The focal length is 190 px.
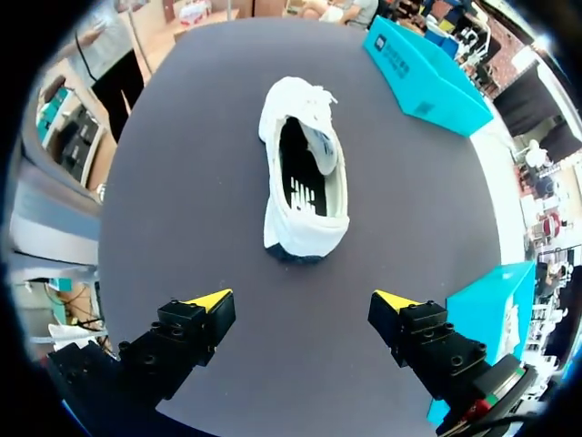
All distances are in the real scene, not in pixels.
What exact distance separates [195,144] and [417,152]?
425 mm

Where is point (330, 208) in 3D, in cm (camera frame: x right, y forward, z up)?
(3.1, 22.1, 1.9)

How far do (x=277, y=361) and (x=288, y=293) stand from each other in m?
0.104

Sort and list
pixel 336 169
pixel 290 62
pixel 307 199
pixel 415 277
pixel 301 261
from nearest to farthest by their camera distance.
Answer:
pixel 336 169 < pixel 307 199 < pixel 301 261 < pixel 415 277 < pixel 290 62

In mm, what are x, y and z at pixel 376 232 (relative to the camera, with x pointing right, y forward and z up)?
(111, 276, -13)

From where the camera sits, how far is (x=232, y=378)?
0.196 m

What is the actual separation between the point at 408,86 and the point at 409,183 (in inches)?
9.70

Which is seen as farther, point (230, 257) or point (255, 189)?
point (255, 189)

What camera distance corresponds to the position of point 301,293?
242mm

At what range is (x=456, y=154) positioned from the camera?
365mm

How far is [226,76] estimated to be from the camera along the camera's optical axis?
0.983 ft

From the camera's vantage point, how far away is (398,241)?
28.0 centimetres

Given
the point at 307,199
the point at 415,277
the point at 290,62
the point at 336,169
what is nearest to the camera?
the point at 336,169

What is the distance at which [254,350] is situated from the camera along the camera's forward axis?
0.214 m

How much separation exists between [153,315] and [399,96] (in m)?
0.655

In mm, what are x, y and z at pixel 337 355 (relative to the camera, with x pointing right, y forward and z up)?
(50, 228, -191)

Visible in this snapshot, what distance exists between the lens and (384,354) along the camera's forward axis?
23.7 cm

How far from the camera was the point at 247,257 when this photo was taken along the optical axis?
9.47 inches

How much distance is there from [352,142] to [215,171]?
23.0cm

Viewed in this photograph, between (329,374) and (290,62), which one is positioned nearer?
(329,374)

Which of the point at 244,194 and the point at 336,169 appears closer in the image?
the point at 336,169

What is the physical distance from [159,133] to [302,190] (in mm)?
298

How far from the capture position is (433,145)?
1.145ft
